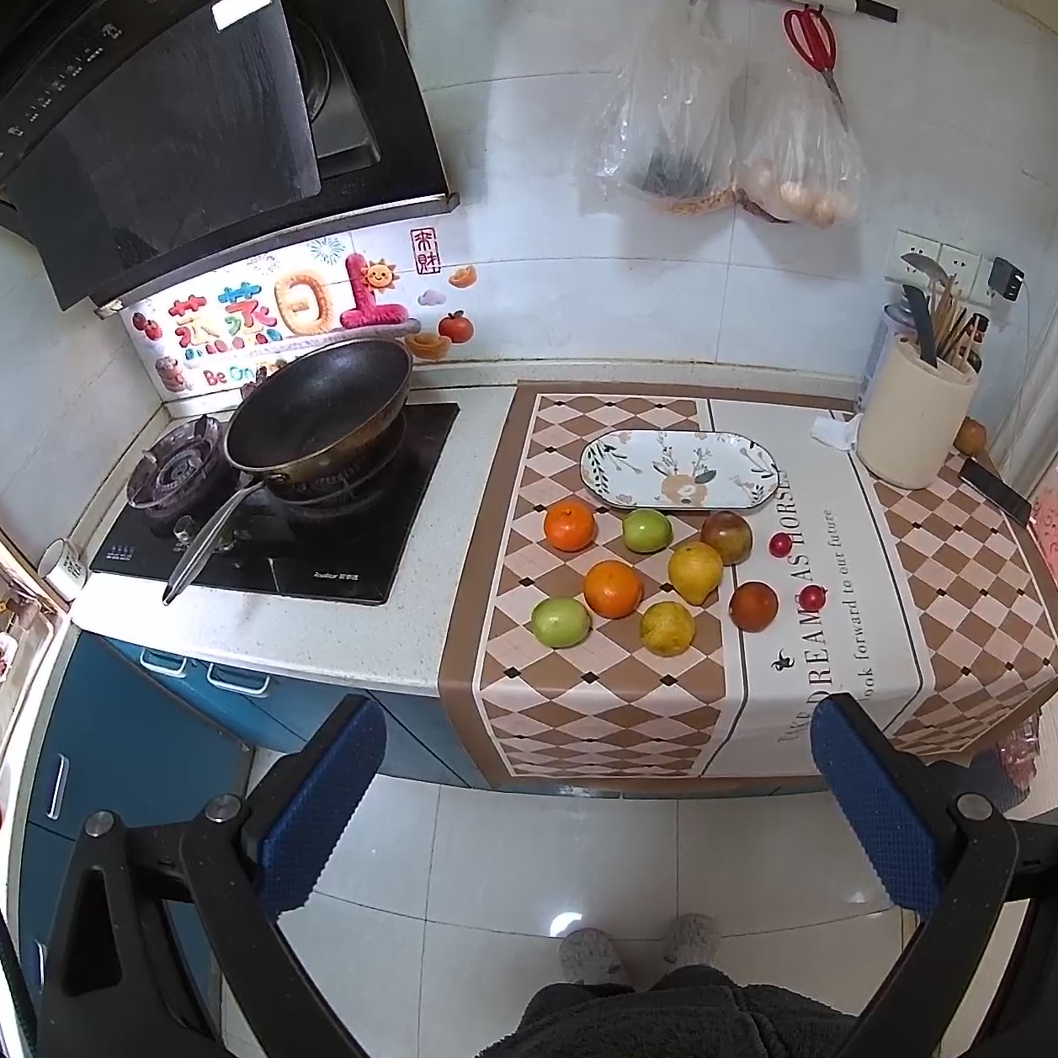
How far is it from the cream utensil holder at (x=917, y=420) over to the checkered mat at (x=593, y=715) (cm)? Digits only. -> 59.1
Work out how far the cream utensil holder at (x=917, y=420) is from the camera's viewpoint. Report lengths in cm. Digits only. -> 61.6
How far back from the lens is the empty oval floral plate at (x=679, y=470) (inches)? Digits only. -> 28.2
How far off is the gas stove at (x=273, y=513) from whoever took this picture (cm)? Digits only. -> 68.3
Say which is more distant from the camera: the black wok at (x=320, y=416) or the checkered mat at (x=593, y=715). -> black wok
